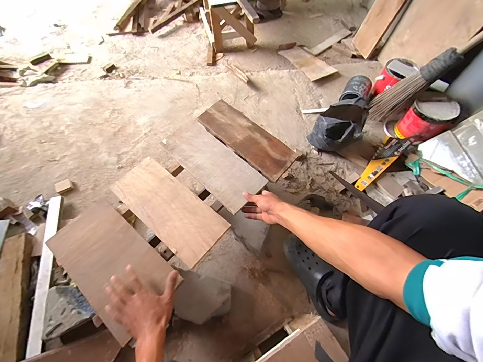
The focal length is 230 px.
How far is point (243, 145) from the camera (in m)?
0.752
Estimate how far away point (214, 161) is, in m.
0.708
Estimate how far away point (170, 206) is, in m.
0.643
